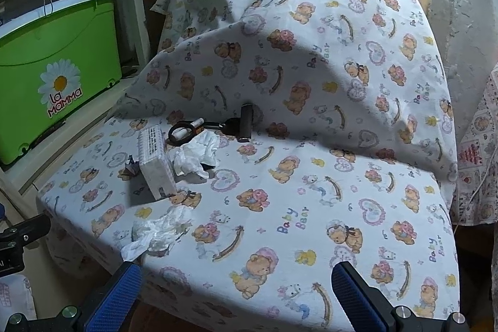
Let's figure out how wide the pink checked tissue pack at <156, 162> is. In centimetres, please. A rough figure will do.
3 centimetres
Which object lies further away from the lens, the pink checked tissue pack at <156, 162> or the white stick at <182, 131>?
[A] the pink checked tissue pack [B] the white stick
B
